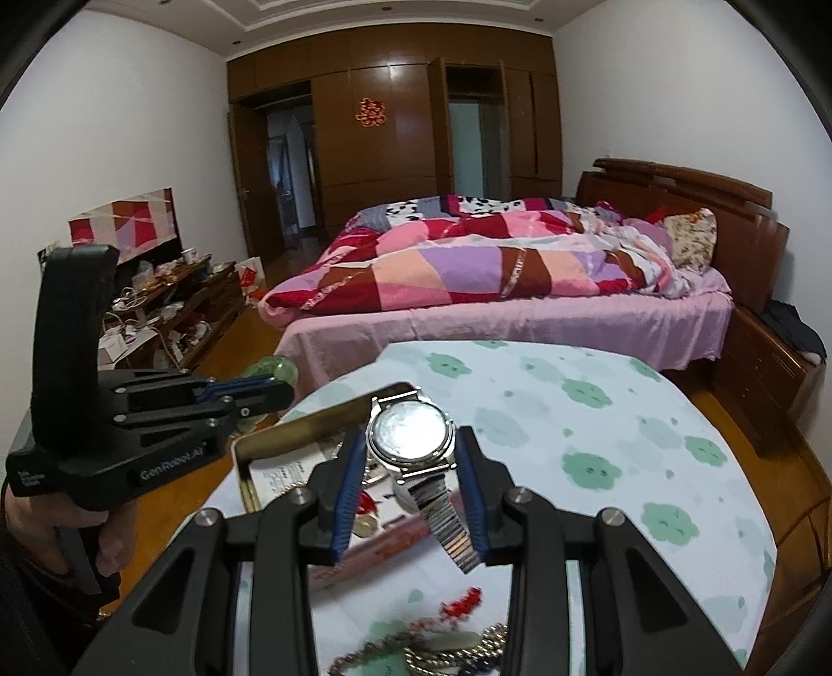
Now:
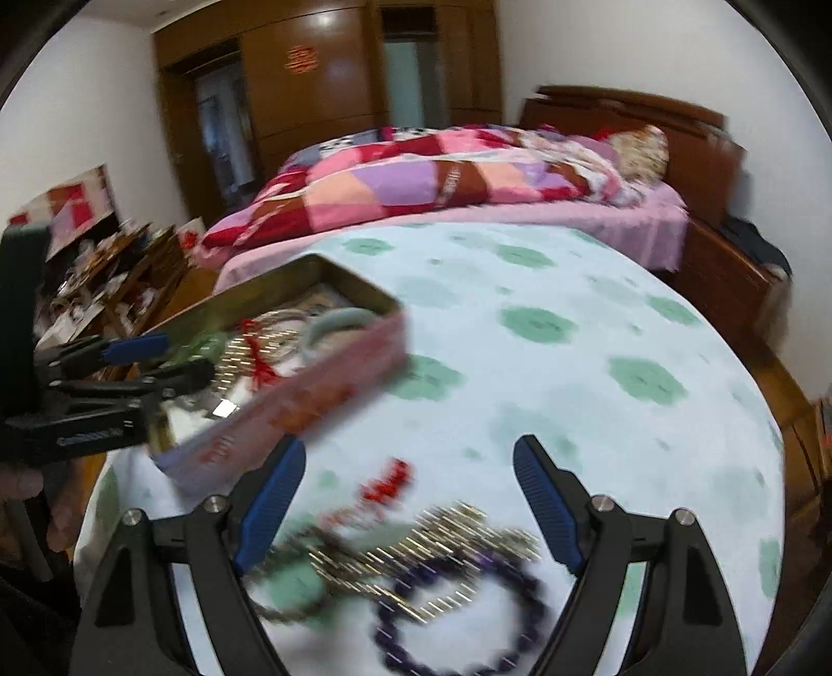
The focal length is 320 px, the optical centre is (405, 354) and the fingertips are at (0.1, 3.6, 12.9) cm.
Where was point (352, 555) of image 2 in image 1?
[431, 652]
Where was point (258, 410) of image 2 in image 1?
[367, 546]
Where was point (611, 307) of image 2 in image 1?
[653, 450]
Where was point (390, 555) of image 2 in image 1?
[460, 653]
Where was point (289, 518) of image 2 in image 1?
[382, 622]
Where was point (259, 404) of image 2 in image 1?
[369, 542]
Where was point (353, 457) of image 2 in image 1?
[436, 580]
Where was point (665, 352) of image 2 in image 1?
[689, 495]
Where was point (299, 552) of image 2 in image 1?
[393, 649]
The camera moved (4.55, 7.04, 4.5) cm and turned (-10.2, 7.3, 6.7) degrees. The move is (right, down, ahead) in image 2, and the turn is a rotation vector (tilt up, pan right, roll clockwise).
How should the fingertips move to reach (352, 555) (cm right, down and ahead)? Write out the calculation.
Match in image 1: (431, 652)
Lens distortion: too large to triangulate
Depth by eye ≈ 13.3 cm
Right of the camera ≈ -2.6 cm
Down from the camera ≈ 9.9 cm
From the fingertips = (right, down, depth) − fingertips = (-2.6, 9.9, 13.3) − (0.1, 3.6, 12.9) = (-2.7, 6.3, 0.4) cm
If I closed now, would that point be between the fingertips? no
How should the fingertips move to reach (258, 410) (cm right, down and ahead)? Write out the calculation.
Match in image 1: (367, 546)
Lens distortion: too large to triangulate
Depth by eye ≈ 16.5 cm
Right of the camera ≈ -8.3 cm
Down from the camera ≈ 3.1 cm
From the fingertips = (right, down, depth) − fingertips = (-8.3, 3.1, 16.5) − (0.1, 3.6, 12.9) = (-8.4, -0.5, 3.6) cm
If I closed now, would that point be between the fingertips? no
